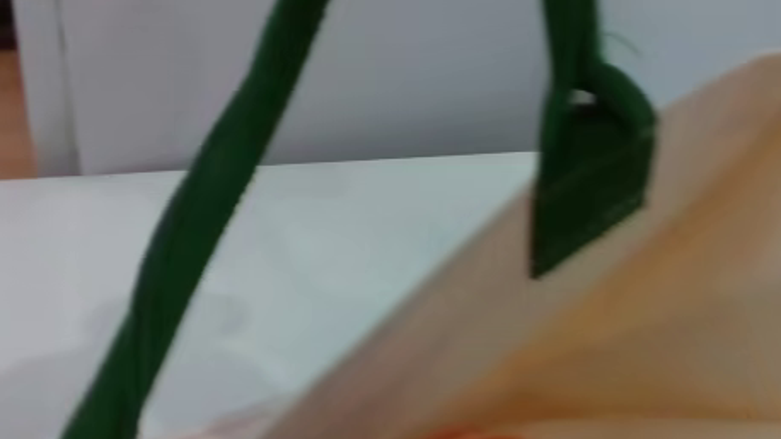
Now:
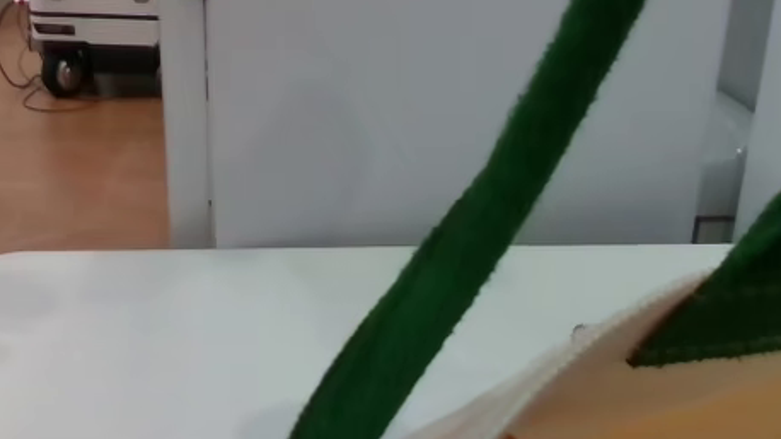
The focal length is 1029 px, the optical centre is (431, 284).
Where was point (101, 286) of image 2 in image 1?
out of view
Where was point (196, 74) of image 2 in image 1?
[48, 3]
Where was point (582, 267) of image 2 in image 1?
[432, 175]
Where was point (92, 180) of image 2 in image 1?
out of view
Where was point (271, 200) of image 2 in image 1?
[133, 126]
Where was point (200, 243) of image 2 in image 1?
[65, 170]
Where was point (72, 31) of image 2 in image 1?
out of view
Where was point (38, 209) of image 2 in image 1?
out of view
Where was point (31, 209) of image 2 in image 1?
out of view
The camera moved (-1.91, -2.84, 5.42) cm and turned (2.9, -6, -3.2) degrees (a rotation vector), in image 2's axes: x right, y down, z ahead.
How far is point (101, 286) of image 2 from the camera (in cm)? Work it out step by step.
In image 1: out of view, so can't triangulate
Depth ≈ 66.6 cm
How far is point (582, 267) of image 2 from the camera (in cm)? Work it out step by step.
In image 1: (432, 175)
Lens distortion: small
Without the rotation = (432, 175) rotated by (-2.9, 6, 3.2) degrees = (545, 230)
Parallax in x = 545 − 582 = -37 px
Pixels from centre = 545 − 431 = 114 px
Depth = (focal length × move right − pixels from centre × move ahead) / parallax = (1029 × (-1.91) − 114 × 5.42) / (-37) = (-1965.39 − 617.88) / (-37) = -2583.27 / (-37) = 69.8 cm
